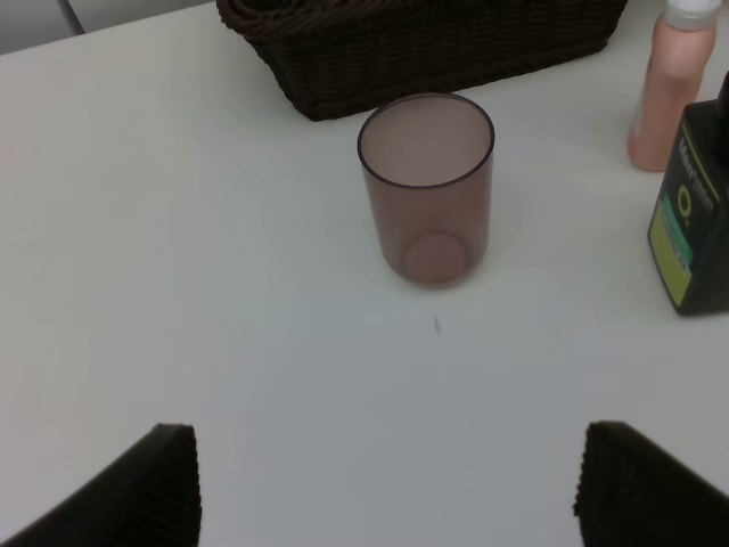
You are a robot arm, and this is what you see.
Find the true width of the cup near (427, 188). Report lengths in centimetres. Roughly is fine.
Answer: 6 centimetres.
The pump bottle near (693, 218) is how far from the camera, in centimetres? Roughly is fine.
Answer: 32 centimetres.
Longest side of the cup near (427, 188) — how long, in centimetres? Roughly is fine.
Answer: 10 centimetres.
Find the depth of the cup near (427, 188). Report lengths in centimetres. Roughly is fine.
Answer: 32 centimetres.
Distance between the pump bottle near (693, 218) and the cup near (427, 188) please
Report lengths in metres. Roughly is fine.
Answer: 0.12 metres.
